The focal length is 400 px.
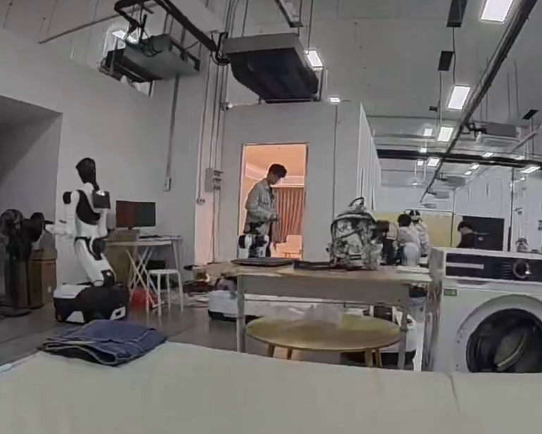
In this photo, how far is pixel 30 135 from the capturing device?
187.13 inches

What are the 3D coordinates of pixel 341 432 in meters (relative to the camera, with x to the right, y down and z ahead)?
(0.104, 0.342, 0.565)

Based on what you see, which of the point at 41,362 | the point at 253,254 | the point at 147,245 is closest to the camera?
the point at 41,362

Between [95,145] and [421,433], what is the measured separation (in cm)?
559.2

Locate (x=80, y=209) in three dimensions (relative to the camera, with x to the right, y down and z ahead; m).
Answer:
(-1.786, -0.129, 3.556)

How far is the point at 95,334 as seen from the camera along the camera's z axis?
3.160 ft

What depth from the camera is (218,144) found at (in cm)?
687.5

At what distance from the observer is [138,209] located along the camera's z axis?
18.253 ft

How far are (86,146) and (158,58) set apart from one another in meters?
1.664

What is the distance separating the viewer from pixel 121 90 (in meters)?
5.758

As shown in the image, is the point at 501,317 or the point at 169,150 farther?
the point at 169,150

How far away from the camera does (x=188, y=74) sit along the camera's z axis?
6.387 metres

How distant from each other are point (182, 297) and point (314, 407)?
12.859 ft

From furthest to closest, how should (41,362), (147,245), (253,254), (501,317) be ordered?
(147,245)
(253,254)
(501,317)
(41,362)

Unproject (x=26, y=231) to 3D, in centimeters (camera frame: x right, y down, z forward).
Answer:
(-276.7, 4.7, 406.7)

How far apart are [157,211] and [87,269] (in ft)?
9.375

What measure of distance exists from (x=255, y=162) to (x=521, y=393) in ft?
21.367

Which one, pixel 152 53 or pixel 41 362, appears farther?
pixel 152 53

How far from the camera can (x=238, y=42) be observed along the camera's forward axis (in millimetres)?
5461

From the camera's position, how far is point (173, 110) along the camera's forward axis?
6489 millimetres

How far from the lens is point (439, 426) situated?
568mm

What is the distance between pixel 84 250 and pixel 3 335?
43.04 inches

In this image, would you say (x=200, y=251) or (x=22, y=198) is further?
(x=200, y=251)
